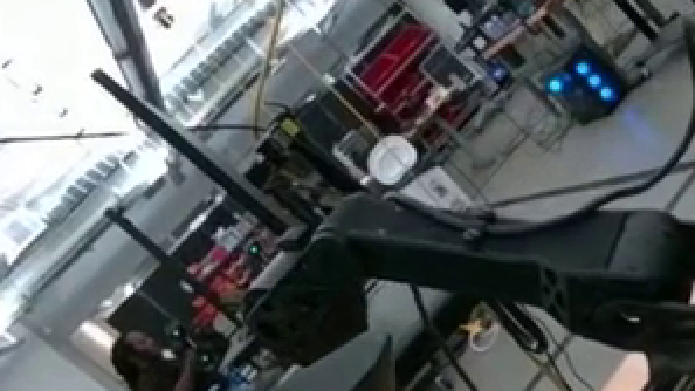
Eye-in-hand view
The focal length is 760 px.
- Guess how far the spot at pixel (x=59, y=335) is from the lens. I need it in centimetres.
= 484.1
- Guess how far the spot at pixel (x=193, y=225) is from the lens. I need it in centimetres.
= 490.6
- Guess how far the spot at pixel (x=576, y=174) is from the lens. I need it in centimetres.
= 449.2
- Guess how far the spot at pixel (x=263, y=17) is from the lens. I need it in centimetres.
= 481.8
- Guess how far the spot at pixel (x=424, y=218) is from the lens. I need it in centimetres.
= 47.7
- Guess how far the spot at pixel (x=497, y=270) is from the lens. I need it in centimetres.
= 43.2
